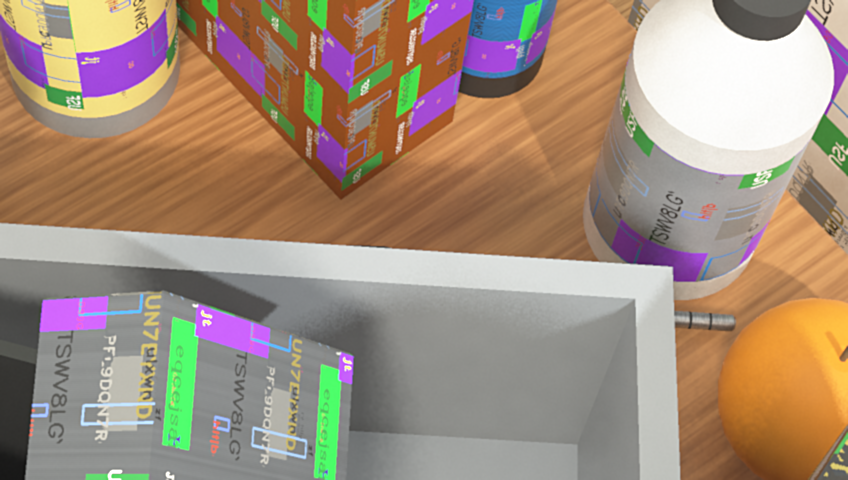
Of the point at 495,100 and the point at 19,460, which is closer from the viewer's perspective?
the point at 19,460

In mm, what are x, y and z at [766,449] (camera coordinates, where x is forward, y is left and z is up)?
(619, -116, -71)

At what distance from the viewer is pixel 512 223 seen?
0.701 meters

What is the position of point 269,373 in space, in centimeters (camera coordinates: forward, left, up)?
(47.5, 4.0, -3.5)

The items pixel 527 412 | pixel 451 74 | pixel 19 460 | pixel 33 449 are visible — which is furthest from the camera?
pixel 451 74

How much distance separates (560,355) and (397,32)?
0.125 m

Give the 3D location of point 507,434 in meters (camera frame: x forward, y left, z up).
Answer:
(0.650, -0.030, -0.069)

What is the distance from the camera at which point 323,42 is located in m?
0.625

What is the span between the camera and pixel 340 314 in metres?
0.570

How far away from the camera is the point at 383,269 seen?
0.552 metres

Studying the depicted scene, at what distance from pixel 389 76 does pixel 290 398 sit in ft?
0.633

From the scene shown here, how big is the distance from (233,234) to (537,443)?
0.139 metres

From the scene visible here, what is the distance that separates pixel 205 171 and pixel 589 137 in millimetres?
151

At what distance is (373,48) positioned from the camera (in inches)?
24.44

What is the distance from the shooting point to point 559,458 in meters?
0.653

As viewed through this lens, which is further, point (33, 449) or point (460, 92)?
point (460, 92)

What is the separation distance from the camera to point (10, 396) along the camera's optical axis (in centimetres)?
53.0

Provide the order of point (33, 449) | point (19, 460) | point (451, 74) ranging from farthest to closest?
point (451, 74) → point (19, 460) → point (33, 449)

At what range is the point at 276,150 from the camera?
70.8 cm

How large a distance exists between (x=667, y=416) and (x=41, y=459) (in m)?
0.188

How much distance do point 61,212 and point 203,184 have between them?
0.054 meters

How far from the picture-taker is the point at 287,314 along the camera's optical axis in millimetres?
571
